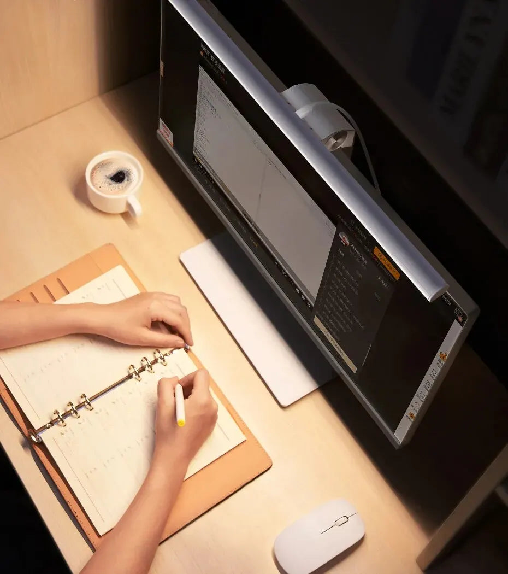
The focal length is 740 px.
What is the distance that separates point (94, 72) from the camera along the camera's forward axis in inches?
48.7

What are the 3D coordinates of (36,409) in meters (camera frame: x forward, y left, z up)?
(1.01, 0.29, -0.17)

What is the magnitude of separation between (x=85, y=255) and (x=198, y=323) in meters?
0.20

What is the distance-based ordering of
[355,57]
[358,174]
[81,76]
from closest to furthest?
[358,174], [355,57], [81,76]

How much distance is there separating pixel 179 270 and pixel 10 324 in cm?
27

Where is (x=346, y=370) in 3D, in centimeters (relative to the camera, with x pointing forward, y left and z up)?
(97, -12, -11)

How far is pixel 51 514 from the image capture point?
3.18ft

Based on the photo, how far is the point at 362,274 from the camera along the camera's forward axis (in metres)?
0.81

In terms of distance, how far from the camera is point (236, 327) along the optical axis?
3.64 ft

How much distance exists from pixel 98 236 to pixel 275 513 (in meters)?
0.50

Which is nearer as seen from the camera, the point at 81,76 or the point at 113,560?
the point at 113,560

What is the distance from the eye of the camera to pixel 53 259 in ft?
3.73

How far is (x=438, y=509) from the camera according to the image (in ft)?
3.33

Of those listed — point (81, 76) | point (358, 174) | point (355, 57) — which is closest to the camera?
point (358, 174)

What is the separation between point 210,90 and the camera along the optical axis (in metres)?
0.95

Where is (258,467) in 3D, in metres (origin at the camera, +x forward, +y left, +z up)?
(1.01, -0.01, -0.25)

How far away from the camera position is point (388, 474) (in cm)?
104

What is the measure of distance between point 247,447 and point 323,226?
1.16ft

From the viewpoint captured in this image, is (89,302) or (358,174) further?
(89,302)

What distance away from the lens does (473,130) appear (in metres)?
0.91

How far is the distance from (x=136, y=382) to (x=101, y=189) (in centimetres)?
32

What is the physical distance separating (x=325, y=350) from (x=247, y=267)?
8.9 inches

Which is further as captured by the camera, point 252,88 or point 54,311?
point 54,311
